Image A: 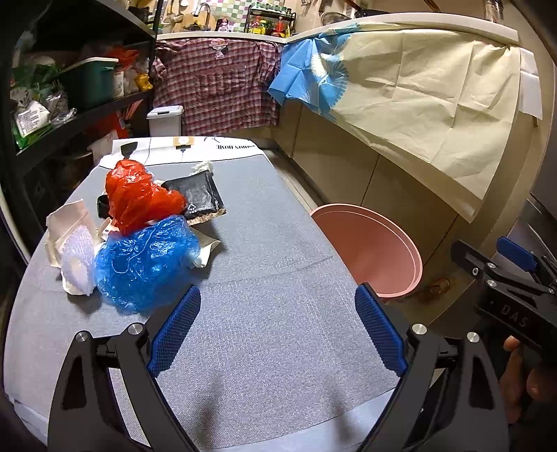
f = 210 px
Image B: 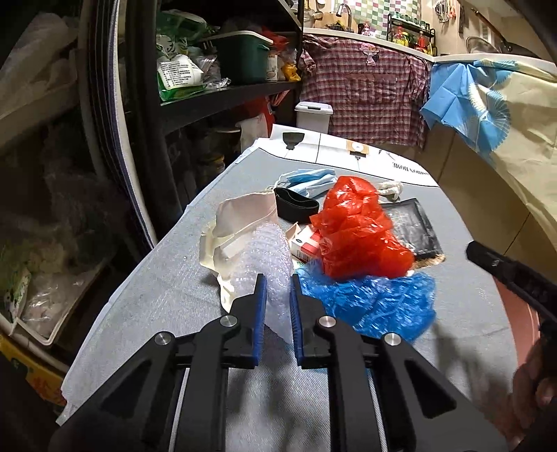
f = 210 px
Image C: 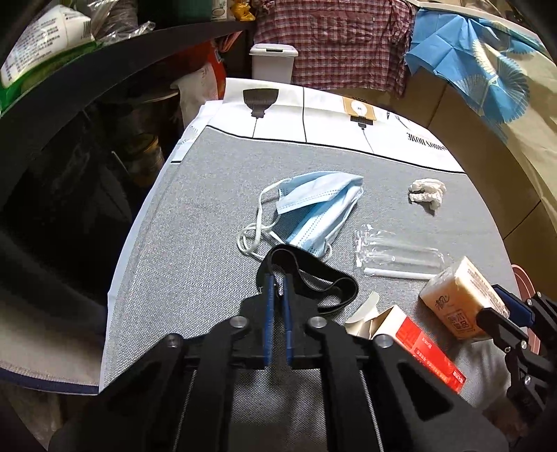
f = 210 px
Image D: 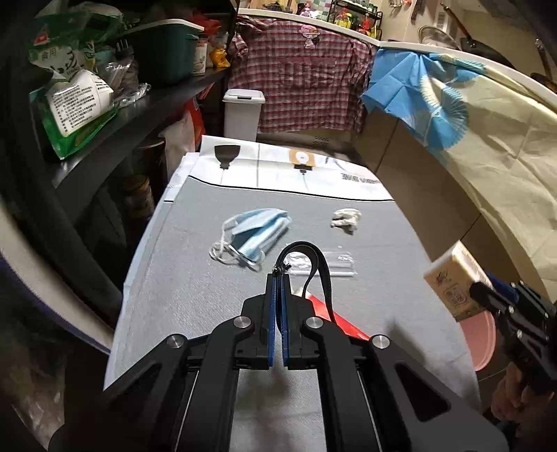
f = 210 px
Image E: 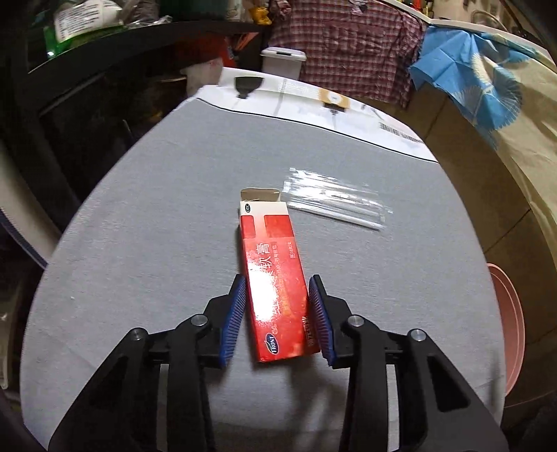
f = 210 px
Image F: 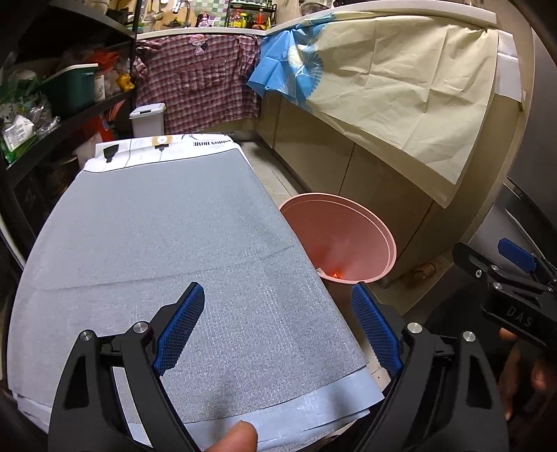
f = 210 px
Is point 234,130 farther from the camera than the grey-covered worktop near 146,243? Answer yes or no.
Yes.
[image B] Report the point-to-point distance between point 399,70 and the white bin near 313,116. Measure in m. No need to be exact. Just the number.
0.64
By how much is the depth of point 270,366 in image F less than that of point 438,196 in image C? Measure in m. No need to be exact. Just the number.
0.03
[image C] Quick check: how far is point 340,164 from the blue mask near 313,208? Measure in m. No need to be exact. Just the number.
0.10
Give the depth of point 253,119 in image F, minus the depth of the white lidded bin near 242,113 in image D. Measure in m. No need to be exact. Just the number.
0.44
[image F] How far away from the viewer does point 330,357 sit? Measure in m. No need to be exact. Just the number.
0.18
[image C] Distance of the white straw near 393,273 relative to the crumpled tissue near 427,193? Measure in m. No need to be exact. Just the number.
0.12
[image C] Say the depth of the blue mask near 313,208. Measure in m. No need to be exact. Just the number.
0.17
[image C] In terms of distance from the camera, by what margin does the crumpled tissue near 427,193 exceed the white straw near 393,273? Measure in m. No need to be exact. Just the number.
0.05
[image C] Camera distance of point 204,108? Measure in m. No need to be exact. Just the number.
0.29
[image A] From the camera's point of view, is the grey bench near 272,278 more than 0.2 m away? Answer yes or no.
Yes.
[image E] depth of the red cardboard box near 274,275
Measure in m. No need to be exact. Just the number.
0.12
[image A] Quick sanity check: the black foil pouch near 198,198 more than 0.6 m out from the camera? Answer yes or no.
No.
